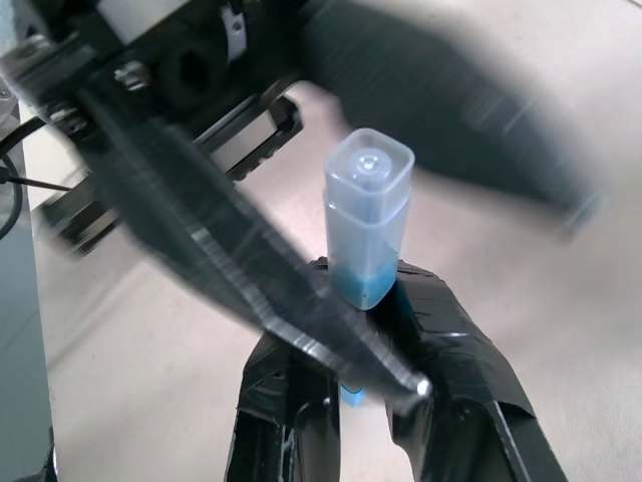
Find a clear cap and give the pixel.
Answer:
[366,217]

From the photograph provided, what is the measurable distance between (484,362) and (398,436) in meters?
0.020

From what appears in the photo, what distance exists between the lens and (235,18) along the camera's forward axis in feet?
0.279

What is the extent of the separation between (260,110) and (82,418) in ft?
0.664

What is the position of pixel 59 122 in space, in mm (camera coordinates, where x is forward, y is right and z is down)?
(80, -52, -24)

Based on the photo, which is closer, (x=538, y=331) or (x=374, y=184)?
(x=374, y=184)

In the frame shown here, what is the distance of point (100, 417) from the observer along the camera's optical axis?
0.695ft

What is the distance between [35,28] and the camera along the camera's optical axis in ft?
0.256

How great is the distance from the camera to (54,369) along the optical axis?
22.8cm

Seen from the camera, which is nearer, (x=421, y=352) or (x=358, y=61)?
(x=421, y=352)

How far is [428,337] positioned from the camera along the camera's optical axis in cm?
6.3

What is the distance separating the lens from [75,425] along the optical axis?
209 millimetres

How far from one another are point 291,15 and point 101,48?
0.041 metres

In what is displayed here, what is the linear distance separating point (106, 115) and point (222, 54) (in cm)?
2.9

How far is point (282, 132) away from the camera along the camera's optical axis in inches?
4.86

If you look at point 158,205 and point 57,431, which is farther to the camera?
point 57,431

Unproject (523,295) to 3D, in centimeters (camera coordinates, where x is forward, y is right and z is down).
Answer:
(15.0, 7.9, 2.1)

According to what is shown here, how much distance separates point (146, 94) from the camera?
83 mm
